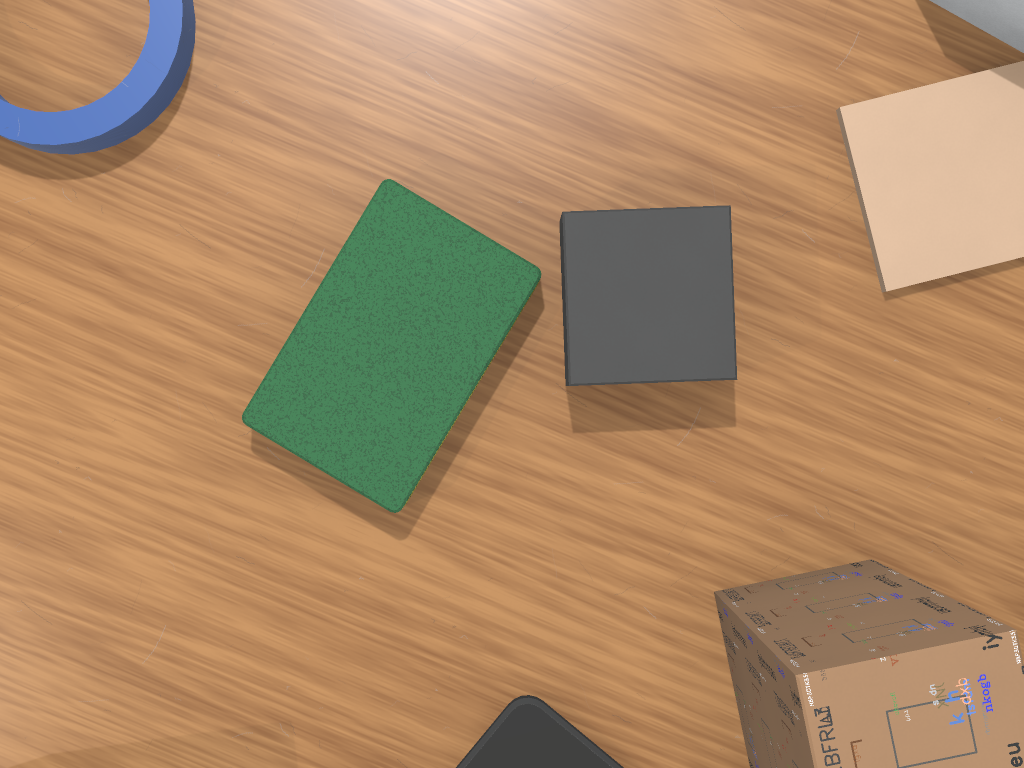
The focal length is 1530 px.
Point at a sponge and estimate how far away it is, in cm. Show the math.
Location: (392, 346)
Edges: (318, 468), (465, 224)
Apparent span = √((465 − 318)² + (468 − 224)²) = 285 px
Physical span ≈ 10.8 cm
Distance = focal length × physical span / apparent span = 1530 × 10.8 / 285 = 58.0 cm
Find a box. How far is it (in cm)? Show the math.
Location: (648, 295)
Edges: (644, 208), (651, 382)
Apparent span = √((651 − 644)² + (382 − 208)²) = 174 px
Physical span ≈ 6.4 cm
Distance = focal length × physical span / apparent span = 1530 × 6.4 / 174 = 56.3 cm
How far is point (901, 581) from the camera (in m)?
0.54
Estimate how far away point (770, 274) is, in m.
0.61
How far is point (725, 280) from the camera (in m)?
0.57
